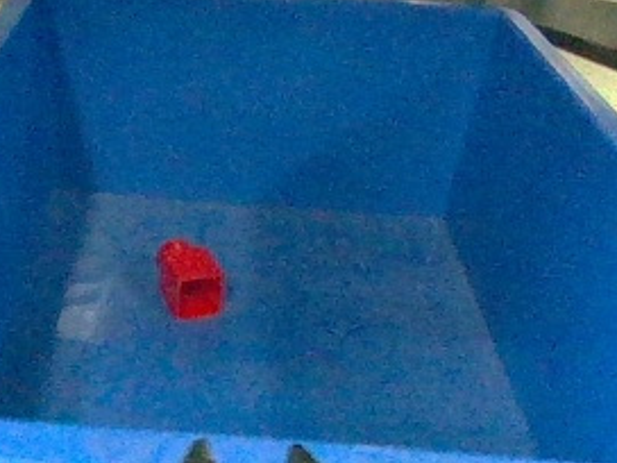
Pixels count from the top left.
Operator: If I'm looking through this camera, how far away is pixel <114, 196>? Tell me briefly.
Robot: That's 73.7 centimeters.
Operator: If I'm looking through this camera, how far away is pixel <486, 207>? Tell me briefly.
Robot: That's 66.9 centimeters.
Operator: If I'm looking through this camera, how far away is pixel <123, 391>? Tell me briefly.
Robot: That's 52.9 centimeters.
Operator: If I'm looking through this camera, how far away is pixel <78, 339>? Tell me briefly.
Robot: That's 56.7 centimeters.
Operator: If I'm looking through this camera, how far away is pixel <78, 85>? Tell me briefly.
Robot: That's 69.5 centimeters.
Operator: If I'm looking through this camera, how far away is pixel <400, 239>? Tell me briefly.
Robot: That's 73.8 centimeters.
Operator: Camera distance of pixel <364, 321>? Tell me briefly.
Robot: Approximately 63.0 centimeters.
